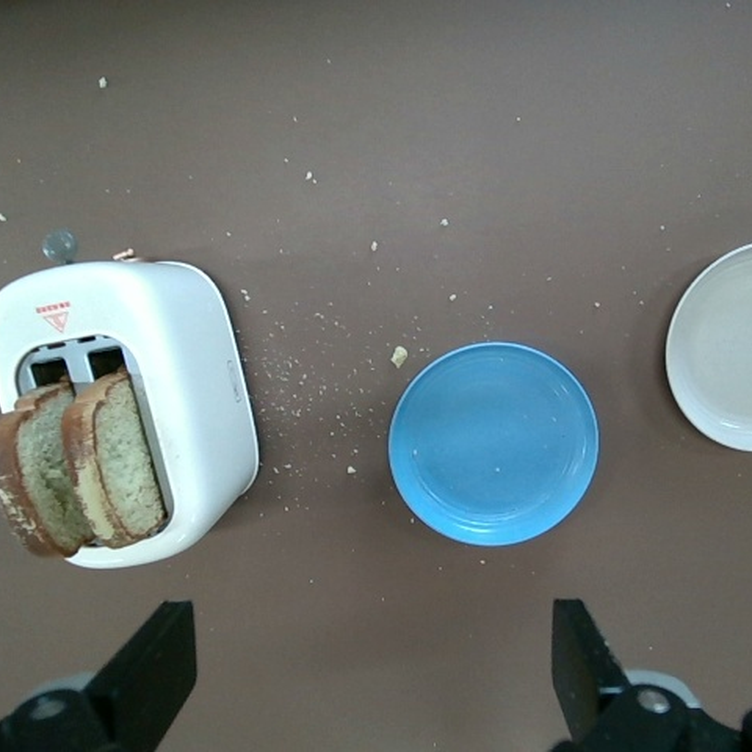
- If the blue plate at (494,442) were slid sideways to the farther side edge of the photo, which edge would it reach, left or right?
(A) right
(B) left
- (B)
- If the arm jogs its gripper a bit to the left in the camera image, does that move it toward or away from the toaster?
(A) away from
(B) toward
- (B)
